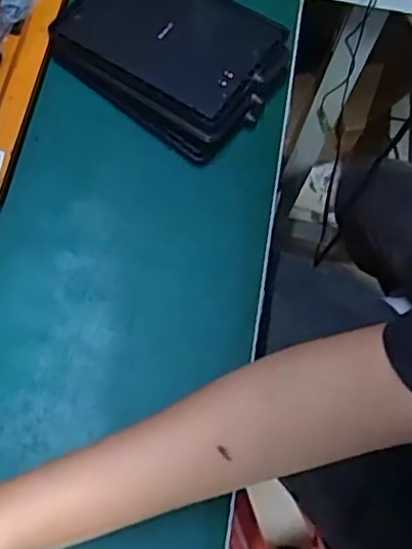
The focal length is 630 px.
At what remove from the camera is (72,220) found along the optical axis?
18.07 inches

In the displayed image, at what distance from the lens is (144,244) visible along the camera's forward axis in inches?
18.02

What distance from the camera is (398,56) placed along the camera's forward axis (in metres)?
1.100

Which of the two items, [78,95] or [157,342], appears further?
[78,95]

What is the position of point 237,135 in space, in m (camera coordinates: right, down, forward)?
(0.024, -0.108, 0.485)

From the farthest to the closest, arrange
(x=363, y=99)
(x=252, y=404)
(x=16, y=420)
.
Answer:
(x=363, y=99) > (x=16, y=420) > (x=252, y=404)

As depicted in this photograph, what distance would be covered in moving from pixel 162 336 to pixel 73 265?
0.081 metres

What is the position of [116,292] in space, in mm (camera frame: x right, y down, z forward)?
(-63, 13, 438)

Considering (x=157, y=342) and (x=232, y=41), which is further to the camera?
(x=232, y=41)

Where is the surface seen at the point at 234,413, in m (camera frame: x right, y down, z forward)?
(0.013, 0.069, 0.333)

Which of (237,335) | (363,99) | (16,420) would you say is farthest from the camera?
(363,99)

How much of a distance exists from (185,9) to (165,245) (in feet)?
0.650

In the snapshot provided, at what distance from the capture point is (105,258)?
1.470 ft

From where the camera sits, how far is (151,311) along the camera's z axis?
0.437 metres

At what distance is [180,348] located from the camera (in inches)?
16.88

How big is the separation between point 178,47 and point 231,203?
133mm

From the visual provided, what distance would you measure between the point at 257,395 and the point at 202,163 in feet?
0.678

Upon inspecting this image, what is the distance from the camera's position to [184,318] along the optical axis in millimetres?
440

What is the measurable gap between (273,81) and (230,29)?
5.6 centimetres

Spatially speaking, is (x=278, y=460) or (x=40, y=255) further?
(x=40, y=255)

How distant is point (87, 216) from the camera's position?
0.461 metres

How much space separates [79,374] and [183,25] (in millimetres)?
285

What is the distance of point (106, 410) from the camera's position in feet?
1.339
